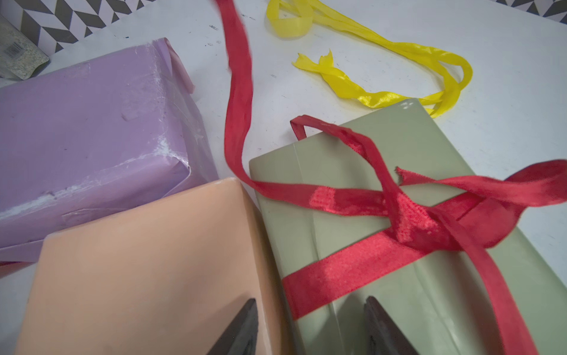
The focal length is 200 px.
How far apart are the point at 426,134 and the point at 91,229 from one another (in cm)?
21.8

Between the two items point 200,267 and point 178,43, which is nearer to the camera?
point 200,267

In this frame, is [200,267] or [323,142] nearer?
[200,267]

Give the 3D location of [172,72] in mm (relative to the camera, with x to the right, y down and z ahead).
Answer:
(-100, -88, 191)

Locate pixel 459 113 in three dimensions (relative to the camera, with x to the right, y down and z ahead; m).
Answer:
(0.201, -0.068, 0.217)

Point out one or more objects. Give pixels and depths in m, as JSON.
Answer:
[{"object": "shiny red ribbon", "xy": [340, 269], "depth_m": 0.095}, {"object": "olive green paper-wrapped box", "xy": [338, 153], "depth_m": 0.130}]

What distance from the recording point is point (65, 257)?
0.400ft

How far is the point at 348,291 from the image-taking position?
91 millimetres

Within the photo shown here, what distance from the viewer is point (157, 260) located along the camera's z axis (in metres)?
0.113

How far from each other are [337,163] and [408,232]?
0.177 feet

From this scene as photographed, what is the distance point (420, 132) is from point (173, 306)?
174 mm

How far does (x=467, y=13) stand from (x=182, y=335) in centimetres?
49.2

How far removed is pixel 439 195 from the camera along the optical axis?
105mm

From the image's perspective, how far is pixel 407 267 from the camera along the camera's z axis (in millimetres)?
91

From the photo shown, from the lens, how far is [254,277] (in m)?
0.103

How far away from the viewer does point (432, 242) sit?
9.1 centimetres

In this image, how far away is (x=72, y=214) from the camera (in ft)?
0.444

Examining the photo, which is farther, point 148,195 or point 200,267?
point 148,195
